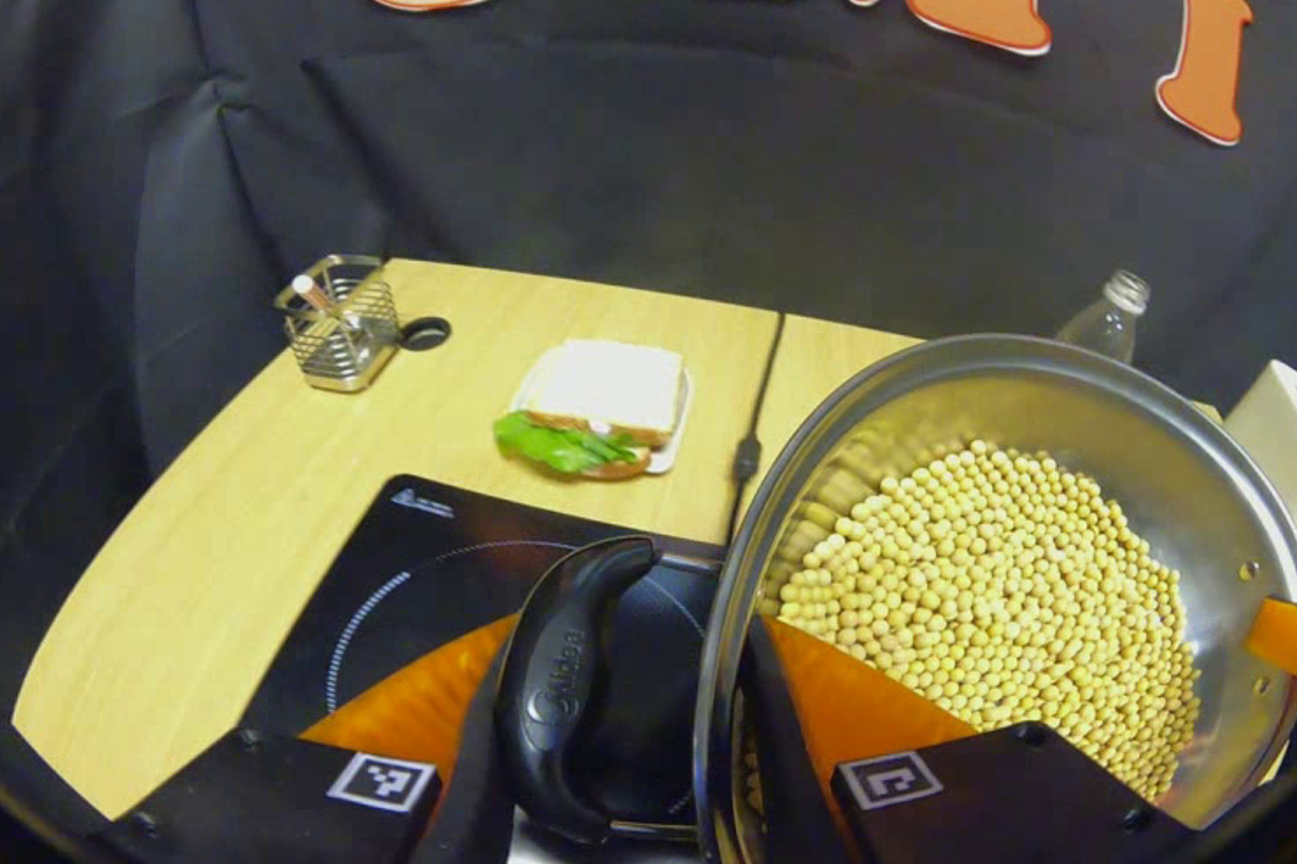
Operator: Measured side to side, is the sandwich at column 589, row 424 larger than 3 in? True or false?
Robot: true
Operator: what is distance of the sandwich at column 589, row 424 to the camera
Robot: 39 cm
